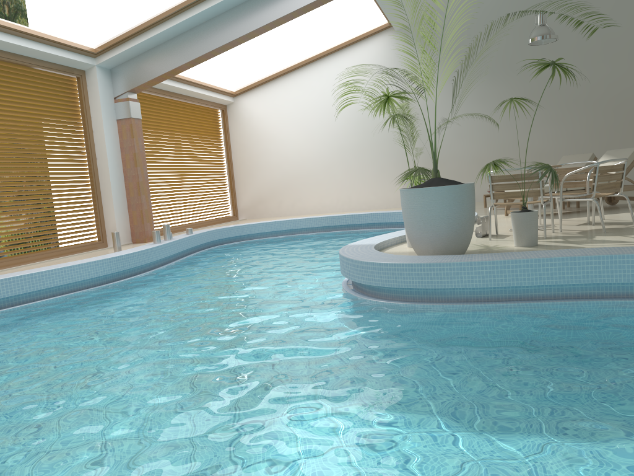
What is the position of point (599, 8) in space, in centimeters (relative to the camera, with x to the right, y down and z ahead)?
(597, -485, 1161)

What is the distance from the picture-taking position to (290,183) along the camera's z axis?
1407cm

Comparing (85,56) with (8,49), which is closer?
(8,49)

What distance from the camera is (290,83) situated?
1376 centimetres

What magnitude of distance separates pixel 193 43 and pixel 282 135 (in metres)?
5.13

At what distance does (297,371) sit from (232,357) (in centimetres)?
56

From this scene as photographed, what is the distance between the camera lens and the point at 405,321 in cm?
386

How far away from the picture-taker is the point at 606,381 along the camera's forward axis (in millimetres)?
2515

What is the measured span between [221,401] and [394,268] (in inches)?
82.7

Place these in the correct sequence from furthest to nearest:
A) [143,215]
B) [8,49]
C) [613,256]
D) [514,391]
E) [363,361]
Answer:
[143,215]
[8,49]
[613,256]
[363,361]
[514,391]

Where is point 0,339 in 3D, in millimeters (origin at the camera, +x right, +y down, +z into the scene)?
(-2573, 824, 4470)

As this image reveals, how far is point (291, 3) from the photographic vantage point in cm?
847

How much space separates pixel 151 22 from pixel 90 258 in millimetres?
4038

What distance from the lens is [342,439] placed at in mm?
2185

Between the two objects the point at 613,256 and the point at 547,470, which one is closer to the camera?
the point at 547,470

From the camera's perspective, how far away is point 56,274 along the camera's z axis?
20.6 feet

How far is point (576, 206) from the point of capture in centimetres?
877

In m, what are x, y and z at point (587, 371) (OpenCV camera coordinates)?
(1.31, 0.64, 2.65)

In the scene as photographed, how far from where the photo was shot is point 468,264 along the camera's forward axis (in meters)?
4.14

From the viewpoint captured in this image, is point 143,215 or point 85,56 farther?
point 143,215

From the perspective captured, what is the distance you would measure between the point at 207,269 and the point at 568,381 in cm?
556

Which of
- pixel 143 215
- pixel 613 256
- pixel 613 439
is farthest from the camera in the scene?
pixel 143 215

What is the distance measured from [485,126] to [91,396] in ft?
37.3
